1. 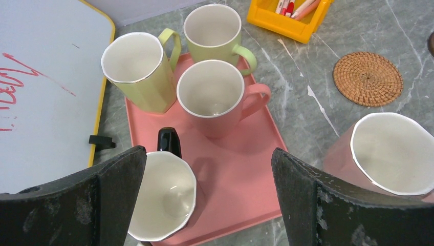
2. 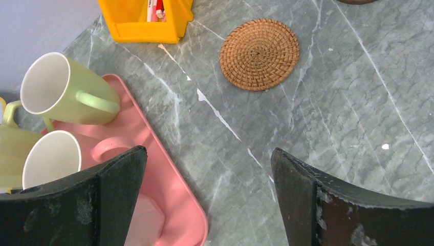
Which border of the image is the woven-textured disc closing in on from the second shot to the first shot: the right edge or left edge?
Right edge
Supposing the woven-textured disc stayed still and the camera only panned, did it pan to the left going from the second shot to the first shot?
Yes
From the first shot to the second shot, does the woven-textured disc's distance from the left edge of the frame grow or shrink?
Shrink
